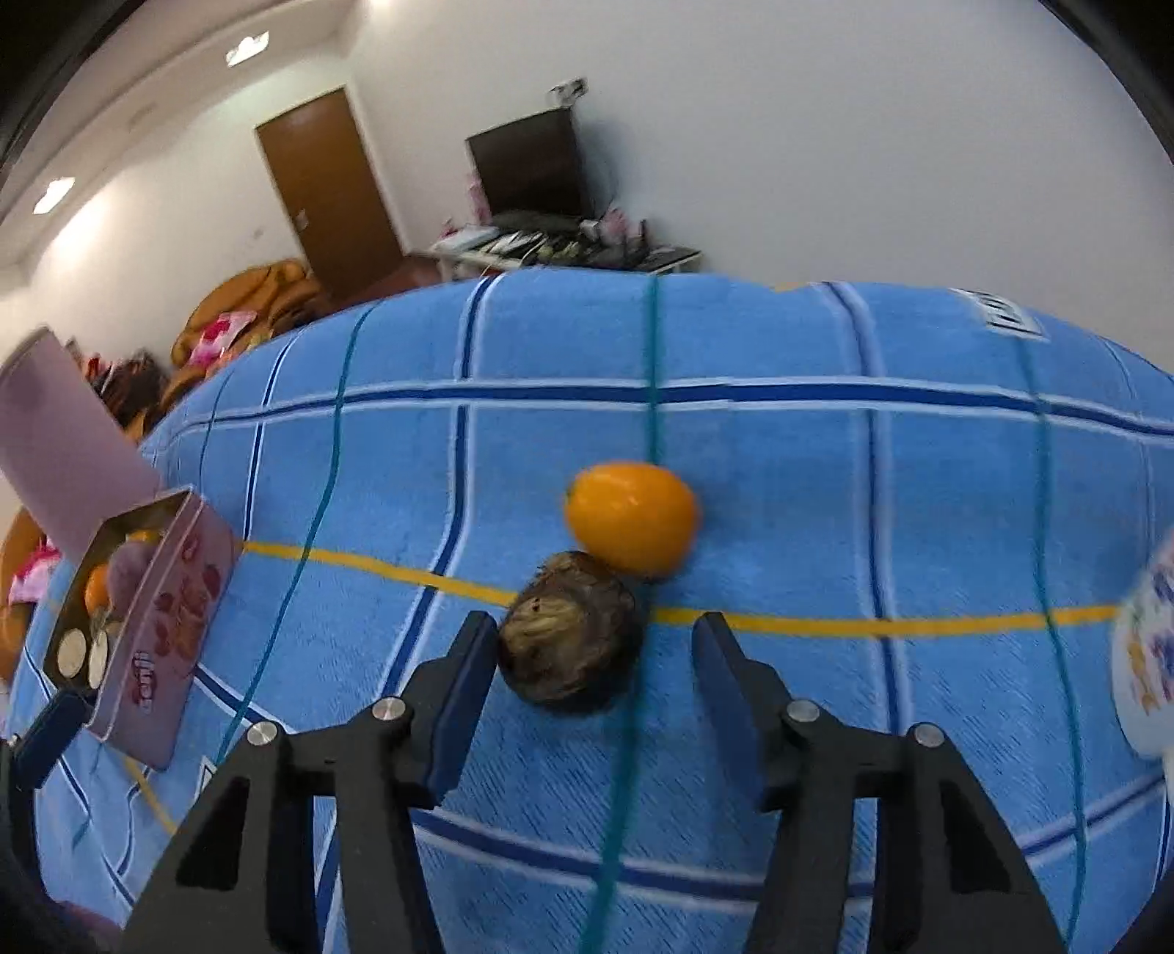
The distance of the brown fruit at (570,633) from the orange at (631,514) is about 1.5 inches.
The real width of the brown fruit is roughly 1.5 inches.
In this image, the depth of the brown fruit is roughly 4.4 inches.
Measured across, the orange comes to 1.6 inches.
